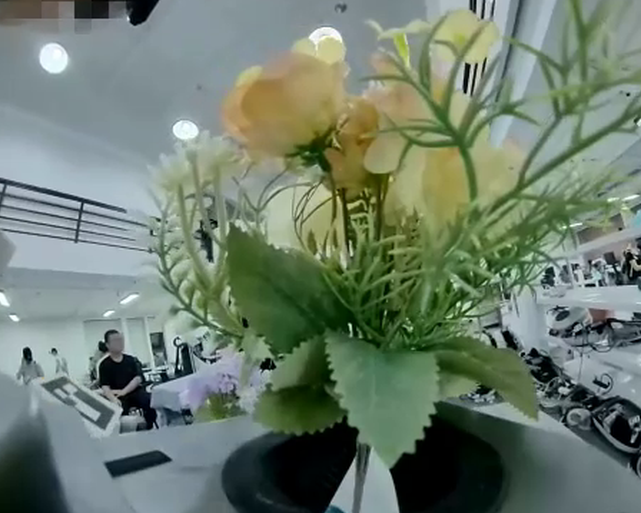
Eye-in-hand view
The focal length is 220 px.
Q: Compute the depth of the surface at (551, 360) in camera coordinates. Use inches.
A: Depth: 46.3 inches.
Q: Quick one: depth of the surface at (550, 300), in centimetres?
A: It's roughly 136.5 centimetres from the lens.
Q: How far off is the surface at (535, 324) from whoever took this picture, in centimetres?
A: Around 159.7 centimetres.
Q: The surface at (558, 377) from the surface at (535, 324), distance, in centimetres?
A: I get 85.1 centimetres.
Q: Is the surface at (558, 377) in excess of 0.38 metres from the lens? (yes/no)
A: Yes.
